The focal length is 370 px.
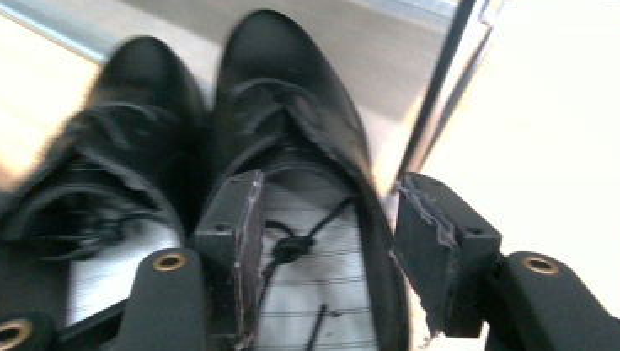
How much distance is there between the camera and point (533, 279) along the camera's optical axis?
0.218 feet

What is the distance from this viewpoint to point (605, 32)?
1.268 feet

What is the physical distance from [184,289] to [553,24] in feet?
1.512

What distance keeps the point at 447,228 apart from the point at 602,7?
47.4cm

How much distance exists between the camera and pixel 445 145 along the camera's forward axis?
0.291m

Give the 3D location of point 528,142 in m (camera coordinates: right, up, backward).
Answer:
(0.173, 0.026, -0.298)

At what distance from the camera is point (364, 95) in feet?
1.032

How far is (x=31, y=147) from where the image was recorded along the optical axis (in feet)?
0.895

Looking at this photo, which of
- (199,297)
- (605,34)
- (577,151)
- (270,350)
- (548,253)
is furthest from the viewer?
(605,34)

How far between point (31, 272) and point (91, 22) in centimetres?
28.9

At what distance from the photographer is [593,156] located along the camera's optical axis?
0.293 metres

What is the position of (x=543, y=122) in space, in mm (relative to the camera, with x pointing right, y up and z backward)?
(193, 44, -312)

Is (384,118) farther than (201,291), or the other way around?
(384,118)

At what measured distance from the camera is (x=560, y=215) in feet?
0.856

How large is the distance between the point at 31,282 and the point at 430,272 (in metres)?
0.187

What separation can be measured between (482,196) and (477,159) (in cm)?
3.4

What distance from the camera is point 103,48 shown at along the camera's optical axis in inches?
13.32

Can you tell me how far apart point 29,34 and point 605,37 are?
0.577 meters

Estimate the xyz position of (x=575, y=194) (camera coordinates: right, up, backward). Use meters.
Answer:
(0.192, -0.014, -0.272)

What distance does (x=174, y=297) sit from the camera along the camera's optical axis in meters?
0.060

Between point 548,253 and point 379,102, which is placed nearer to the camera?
point 548,253

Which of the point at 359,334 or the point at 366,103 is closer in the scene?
the point at 359,334

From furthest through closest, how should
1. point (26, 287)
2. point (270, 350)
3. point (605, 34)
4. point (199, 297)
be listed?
point (605, 34) > point (270, 350) > point (26, 287) > point (199, 297)
